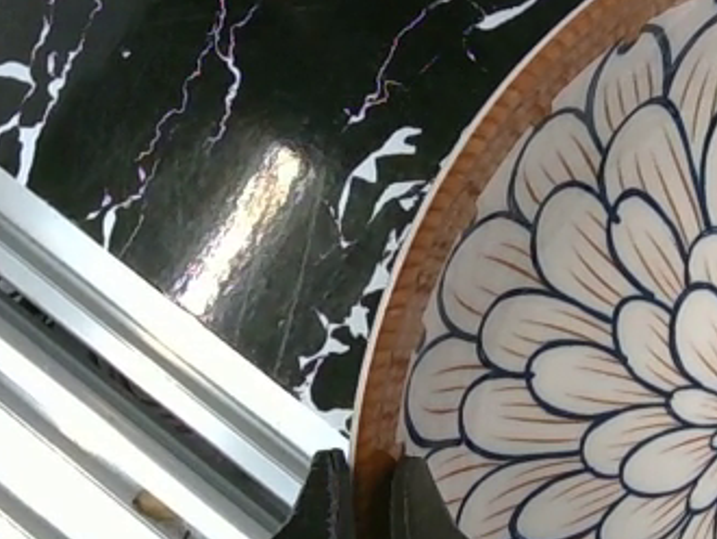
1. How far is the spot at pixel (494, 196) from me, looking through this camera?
16.1 cm
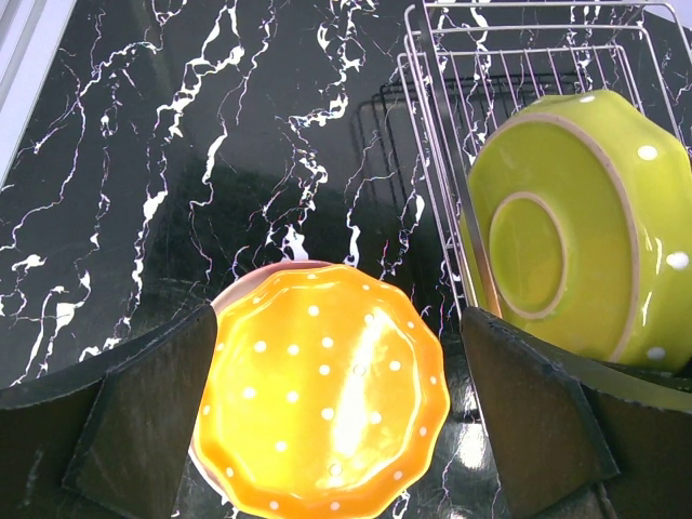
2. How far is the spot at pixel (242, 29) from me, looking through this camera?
39.9 cm
